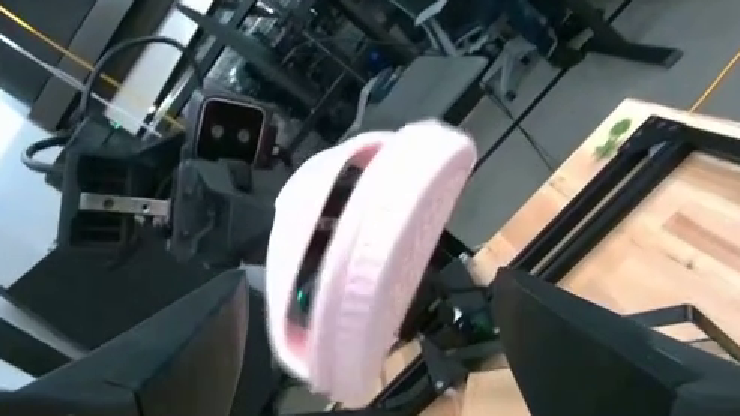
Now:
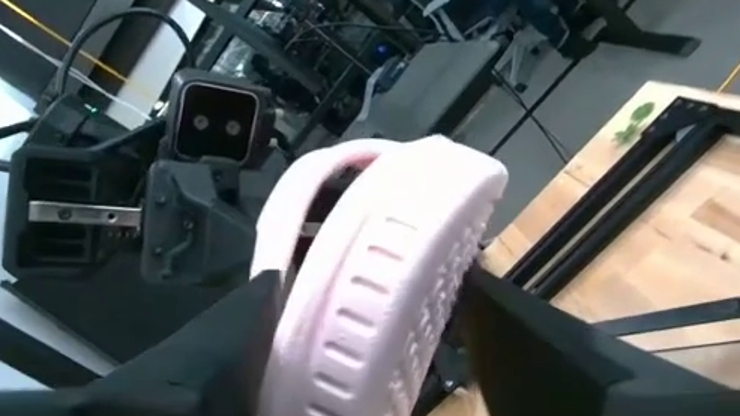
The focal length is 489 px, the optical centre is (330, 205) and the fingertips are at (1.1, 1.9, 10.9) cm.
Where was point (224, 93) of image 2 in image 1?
[237, 107]
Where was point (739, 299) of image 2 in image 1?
[685, 306]
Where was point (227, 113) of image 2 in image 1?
[239, 123]
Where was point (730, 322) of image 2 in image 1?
[677, 325]
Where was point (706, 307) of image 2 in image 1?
[659, 312]
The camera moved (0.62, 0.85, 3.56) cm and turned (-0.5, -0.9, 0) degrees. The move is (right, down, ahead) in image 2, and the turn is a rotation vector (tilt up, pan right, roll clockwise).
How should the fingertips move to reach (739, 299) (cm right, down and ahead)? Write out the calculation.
Same point in image 1: (685, 306)
Lens distortion: small
Without the rotation = (685, 306) rotated by (0.5, 0.9, 0) degrees = (696, 303)
Disparity in x = 696 - 739 = -43 px
Pixels from centre = 696 - 330 = 366 px
Depth = (focal length · move right - pixels from centre · move ahead) / disparity = (489 · 0.62 - 366 · 3.56) / (-43) = (303.18 - 1302.96) / (-43) = -999.78 / (-43) = 23.3 cm
Right of the camera ≈ 19.8 cm
Down from the camera ≈ 4.5 cm
Offset = (right, down, depth) - fingertips = (19.8, 4.5, 23.3) - (1.1, 1.9, 10.9) = (18.7, 2.6, 12.4) cm
Between the fingers? no
